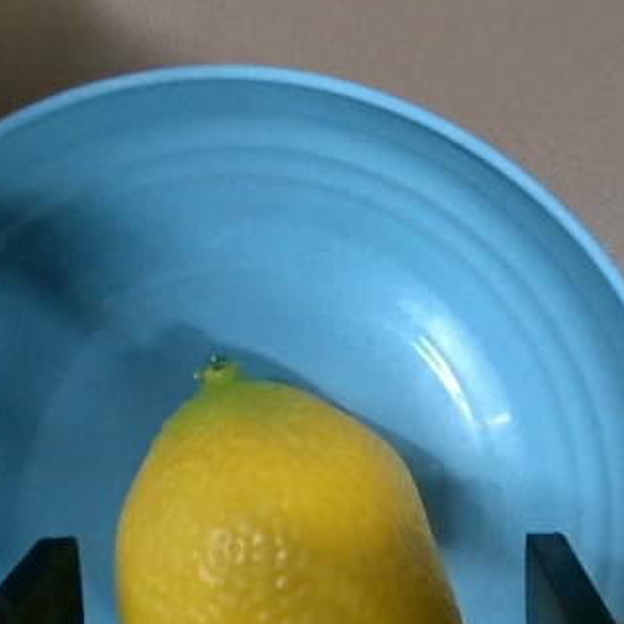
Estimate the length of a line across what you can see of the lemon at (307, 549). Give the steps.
Real size ~ 5.5 cm
Endpoints: (116, 549), (437, 549)
Size in the image = 437 - 116 = 321 px
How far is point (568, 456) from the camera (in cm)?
16.3
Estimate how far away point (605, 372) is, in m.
0.16
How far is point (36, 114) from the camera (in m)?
0.15
